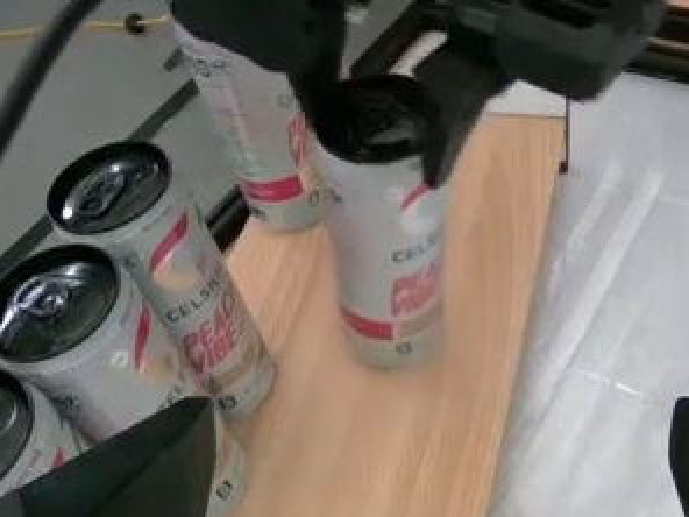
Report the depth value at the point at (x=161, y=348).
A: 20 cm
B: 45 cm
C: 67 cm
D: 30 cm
D
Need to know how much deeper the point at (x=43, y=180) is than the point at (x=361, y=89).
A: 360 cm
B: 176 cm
B
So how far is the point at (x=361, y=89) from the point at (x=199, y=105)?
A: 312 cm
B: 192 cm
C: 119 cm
B
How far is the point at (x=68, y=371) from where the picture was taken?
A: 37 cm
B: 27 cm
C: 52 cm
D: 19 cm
B
